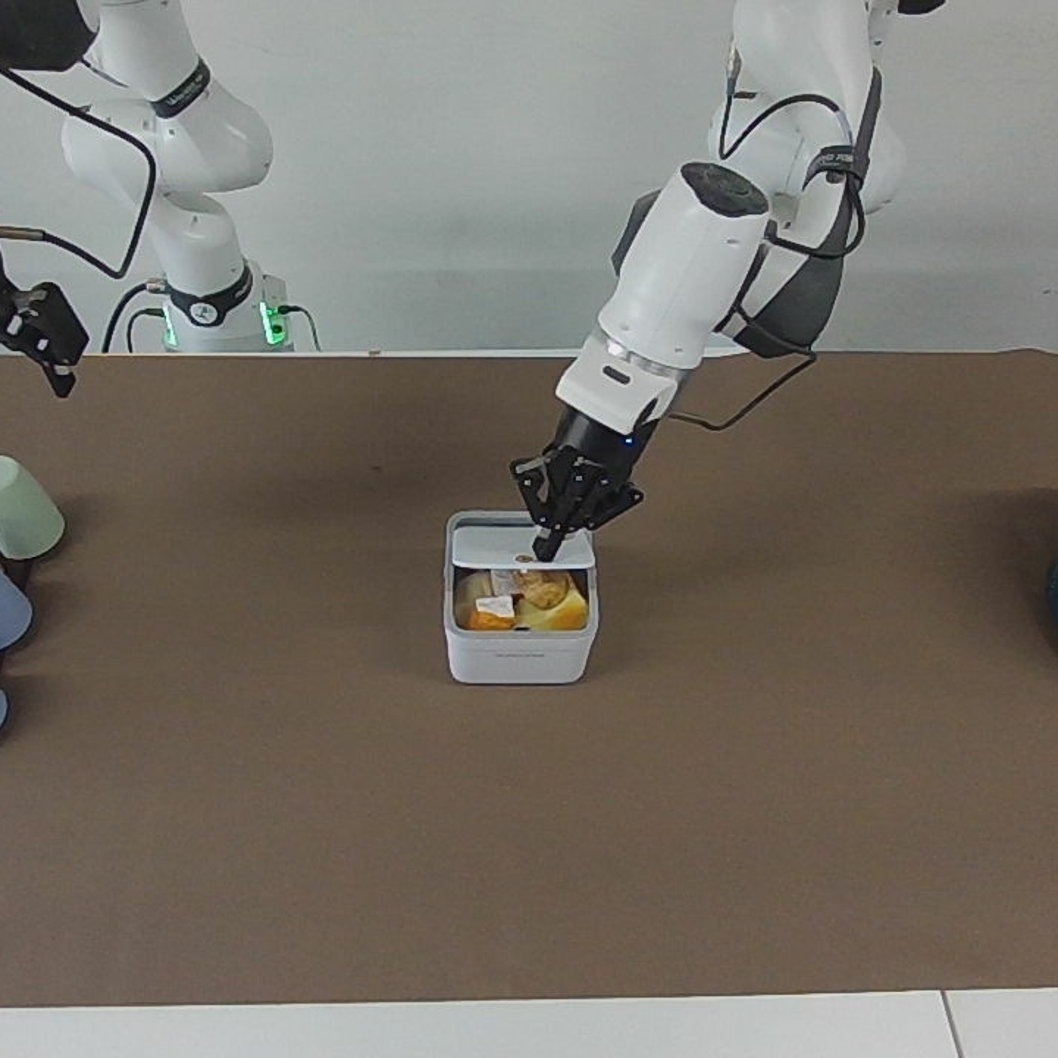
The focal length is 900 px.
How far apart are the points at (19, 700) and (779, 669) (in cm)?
80.0
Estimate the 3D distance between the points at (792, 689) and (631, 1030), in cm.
37.9
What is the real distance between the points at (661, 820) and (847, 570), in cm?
38.0
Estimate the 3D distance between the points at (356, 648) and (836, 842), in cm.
52.1
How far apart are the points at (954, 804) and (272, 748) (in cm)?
68.1
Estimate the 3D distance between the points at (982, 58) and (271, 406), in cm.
137.9
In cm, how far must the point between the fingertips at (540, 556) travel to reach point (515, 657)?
11.8
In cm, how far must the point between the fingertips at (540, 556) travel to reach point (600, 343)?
22.3
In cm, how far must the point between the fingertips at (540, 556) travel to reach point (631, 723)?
22.6
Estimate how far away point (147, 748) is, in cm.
90.5
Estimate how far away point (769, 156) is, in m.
1.138
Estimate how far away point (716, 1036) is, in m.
0.771
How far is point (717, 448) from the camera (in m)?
1.164
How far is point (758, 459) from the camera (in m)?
1.147
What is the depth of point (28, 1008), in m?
0.771
